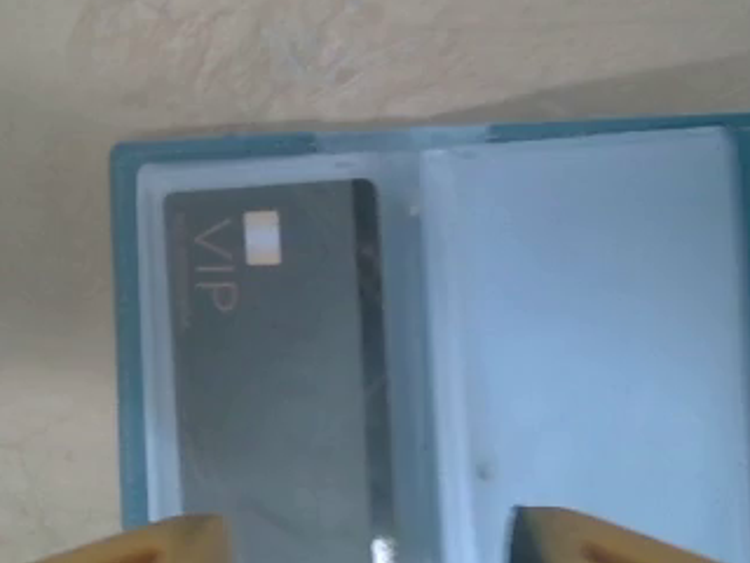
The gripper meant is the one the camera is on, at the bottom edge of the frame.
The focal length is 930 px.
**Question:** The dark grey card located at <275, 266> within 5 cm of the fingers' ends? True or false?
**Answer:** False.

